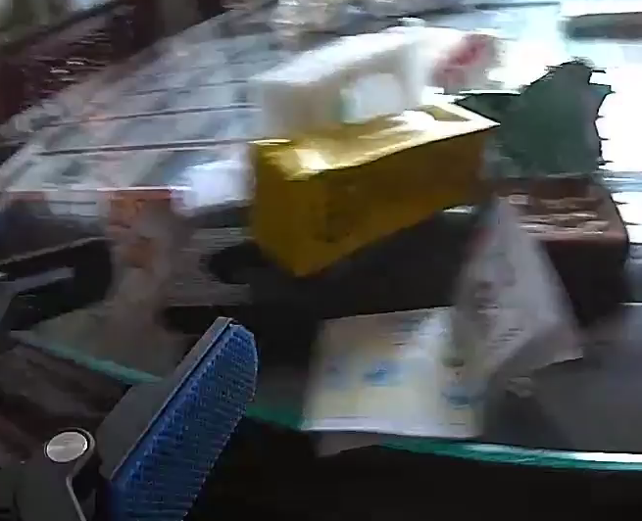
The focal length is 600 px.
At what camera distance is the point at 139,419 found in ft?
0.287

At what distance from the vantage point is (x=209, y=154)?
1.465 feet

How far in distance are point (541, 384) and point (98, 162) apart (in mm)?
390

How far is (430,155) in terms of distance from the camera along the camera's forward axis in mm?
252

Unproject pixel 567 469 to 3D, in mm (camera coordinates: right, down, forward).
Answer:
(73, 69, 172)

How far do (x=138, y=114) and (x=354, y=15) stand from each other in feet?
1.113

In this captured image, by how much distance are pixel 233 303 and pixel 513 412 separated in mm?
136

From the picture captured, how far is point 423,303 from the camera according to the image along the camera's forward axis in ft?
0.840

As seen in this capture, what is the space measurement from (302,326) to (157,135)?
308mm

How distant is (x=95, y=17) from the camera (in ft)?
6.155

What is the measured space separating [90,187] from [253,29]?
56.6 cm

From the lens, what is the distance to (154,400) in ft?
0.300

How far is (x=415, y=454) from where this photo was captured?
195 mm

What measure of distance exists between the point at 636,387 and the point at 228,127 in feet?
1.277

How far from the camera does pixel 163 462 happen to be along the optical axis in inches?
3.35

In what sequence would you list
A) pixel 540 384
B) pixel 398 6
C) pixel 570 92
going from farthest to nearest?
pixel 398 6 → pixel 570 92 → pixel 540 384

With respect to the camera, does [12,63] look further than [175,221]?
Yes

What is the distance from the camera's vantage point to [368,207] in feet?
0.817

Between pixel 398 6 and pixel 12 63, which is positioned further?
pixel 12 63

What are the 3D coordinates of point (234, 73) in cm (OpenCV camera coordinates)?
(-10.4, -20.5, 66.0)

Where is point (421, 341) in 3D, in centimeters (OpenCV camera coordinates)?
(3.9, 3.2, 23.6)

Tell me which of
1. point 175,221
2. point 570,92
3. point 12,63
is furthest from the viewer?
point 12,63
